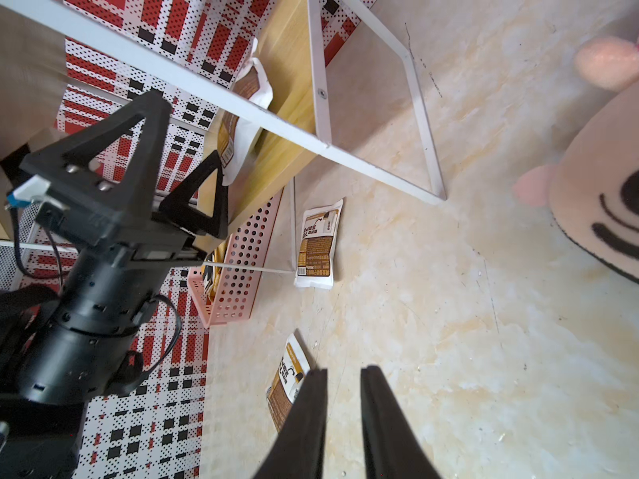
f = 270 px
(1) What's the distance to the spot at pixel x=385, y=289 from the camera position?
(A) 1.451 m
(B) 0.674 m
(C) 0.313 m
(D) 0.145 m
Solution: C
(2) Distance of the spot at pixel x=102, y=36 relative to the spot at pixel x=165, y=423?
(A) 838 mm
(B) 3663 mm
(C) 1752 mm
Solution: A
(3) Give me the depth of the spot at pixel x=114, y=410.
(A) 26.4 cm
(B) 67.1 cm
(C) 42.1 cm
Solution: B
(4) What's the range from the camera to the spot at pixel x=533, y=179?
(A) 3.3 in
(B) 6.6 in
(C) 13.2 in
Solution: B
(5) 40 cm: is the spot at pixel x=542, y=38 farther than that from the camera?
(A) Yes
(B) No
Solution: B
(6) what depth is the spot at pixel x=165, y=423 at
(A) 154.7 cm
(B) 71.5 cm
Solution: B
